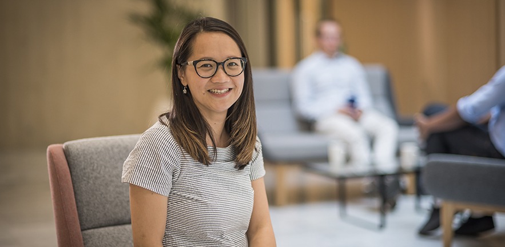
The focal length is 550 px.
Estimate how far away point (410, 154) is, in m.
3.820
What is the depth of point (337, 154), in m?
3.930
